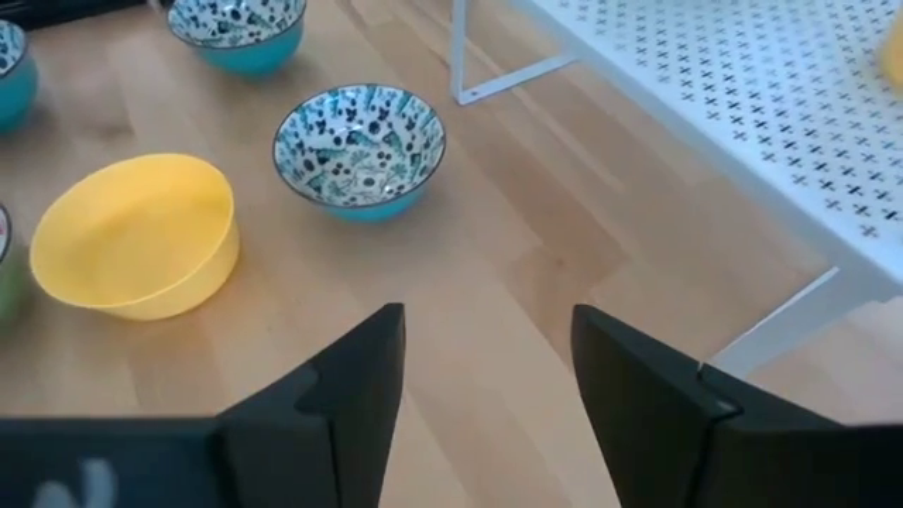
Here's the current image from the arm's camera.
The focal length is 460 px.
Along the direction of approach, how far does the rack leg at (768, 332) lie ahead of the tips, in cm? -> approx. 11.6 cm
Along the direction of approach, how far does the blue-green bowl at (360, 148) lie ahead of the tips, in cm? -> approx. 28.3 cm
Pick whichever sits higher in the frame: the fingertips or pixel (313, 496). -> the fingertips
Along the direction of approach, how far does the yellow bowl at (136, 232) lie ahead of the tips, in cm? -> approx. 23.5 cm
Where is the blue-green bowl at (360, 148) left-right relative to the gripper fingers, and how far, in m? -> left by 0.084 m
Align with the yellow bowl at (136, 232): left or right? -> left
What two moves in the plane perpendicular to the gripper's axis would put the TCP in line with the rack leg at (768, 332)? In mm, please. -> right by 158 mm and down by 67 mm
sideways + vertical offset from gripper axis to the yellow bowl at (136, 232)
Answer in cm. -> left by 25.0 cm and down by 5.0 cm
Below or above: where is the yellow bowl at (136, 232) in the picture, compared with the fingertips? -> above
